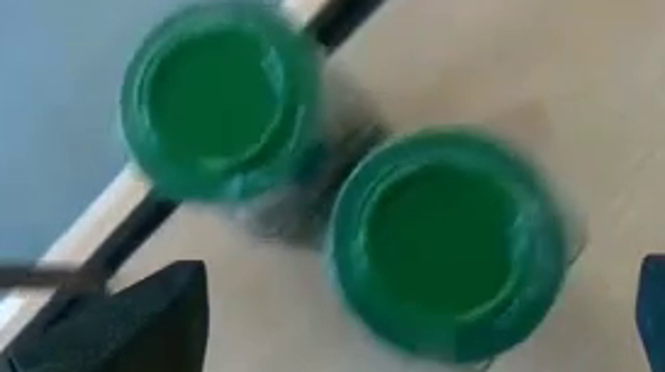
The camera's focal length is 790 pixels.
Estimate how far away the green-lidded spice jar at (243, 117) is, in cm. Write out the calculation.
Physical span: about 4.0 cm
Endpoints: (193, 201), (297, 30)
Span in pixels = sqrt((297 - 193)^2 + (201 - 30)^2) = 200 px
Distance = focal length * physical span / span in pixels = 790 * 4.0 / 200 = 15.8 cm
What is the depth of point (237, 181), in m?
0.154
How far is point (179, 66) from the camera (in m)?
0.160
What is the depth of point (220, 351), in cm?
26.1
